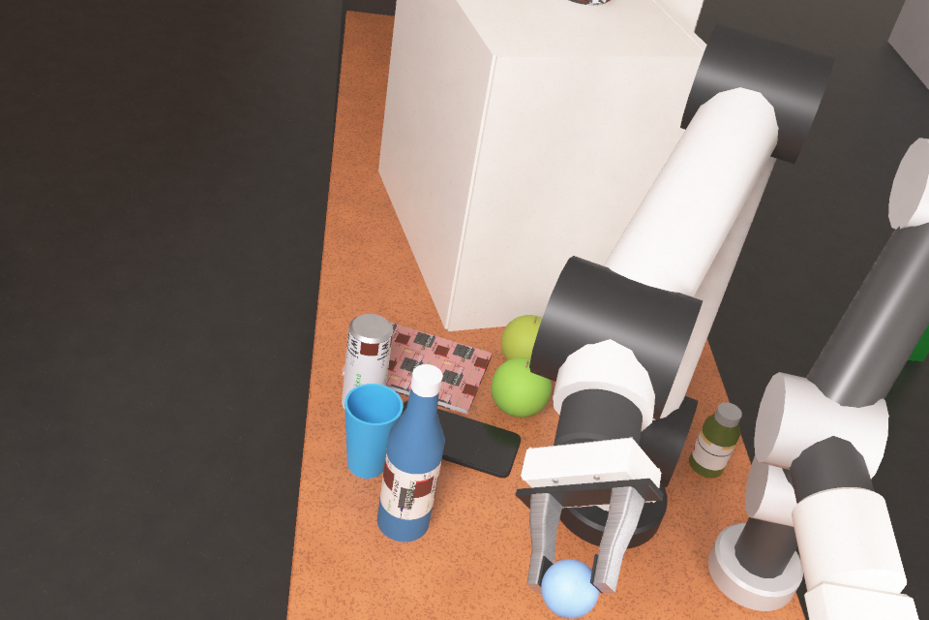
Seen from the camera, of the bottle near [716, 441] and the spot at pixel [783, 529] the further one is the bottle near [716, 441].
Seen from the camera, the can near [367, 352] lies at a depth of 1.20 m.
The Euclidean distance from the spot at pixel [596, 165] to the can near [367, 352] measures 0.39 m.
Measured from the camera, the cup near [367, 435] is 1.14 m away.
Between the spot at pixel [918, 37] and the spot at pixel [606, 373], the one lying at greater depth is the spot at pixel [918, 37].
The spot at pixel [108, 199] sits 2.66 m from the camera.
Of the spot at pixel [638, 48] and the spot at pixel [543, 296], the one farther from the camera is the spot at pixel [543, 296].
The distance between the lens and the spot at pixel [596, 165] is 1.31 m.
